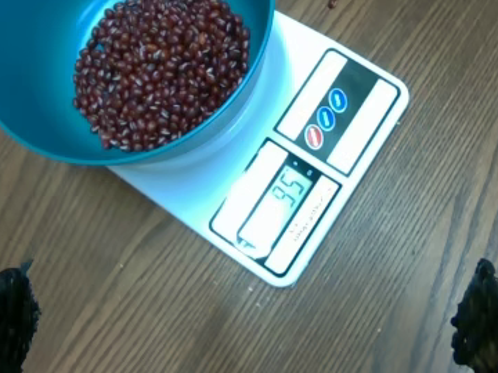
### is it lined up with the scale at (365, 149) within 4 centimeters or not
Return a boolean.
false

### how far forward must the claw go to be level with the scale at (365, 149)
17.7 centimeters

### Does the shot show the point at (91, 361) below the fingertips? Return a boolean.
true

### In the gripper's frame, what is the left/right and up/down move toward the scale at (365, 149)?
6.9 centimeters to the right, 5.8 centimeters down

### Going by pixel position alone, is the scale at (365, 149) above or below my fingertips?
above

